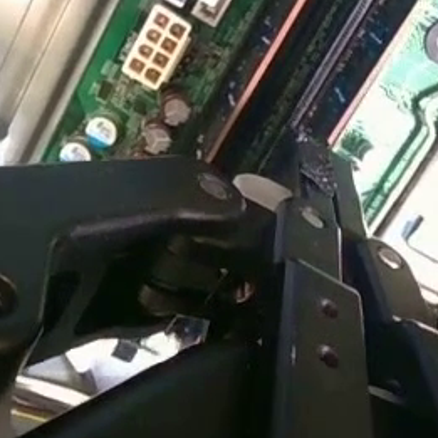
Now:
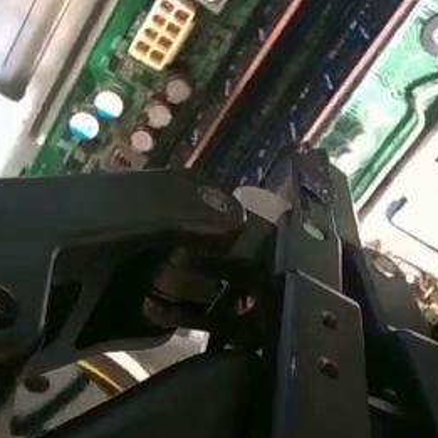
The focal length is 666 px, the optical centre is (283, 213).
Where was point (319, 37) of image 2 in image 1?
[322, 48]
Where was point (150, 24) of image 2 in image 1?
[144, 40]
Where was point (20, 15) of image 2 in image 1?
[3, 48]
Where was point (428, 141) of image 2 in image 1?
out of view
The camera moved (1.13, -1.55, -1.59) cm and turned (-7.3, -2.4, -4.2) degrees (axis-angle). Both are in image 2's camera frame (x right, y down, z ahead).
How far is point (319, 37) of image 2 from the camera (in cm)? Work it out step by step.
Same point in image 1: (322, 48)
Lens distortion: small
With the camera's turn undone = (322, 48) rotated by (7.3, 2.4, 4.2) degrees = (368, -42)
Disparity in y = -42 - 37 = -79 px
Pixels from centre = -42 - 213 = -255 px
Depth = (focal length * move down - pixels from centre * move ahead) / disparity = (666 * (-1.55) - (-255) * (-1.59)) / (-79) = (-1032.3 - 405.45) / (-79) = -1437.75 / (-79) = 18.2 cm
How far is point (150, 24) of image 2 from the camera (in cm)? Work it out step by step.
Same point in image 1: (144, 40)
Lens distortion: small
With the camera's turn undone = (144, 40) rotated by (7.3, 2.4, 4.2) degrees = (184, -62)
Disparity in y = -62 - 24 = -86 px
Pixels from centre = -62 - 213 = -275 px
Depth = (focal length * move down - pixels from centre * move ahead) / disparity = (666 * (-1.55) - (-275) * (-1.59)) / (-86) = (-1032.3 - 437.25) / (-86) = -1469.55 / (-86) = 17.1 cm
